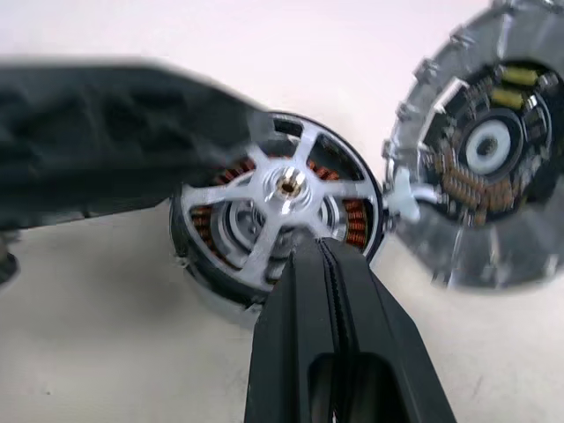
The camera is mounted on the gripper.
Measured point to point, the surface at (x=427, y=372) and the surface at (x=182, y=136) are 72 mm apart.
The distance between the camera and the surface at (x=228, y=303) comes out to 147 mm.
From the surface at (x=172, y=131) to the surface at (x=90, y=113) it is 18 mm.
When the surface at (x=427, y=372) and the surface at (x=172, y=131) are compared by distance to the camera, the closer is the surface at (x=427, y=372).
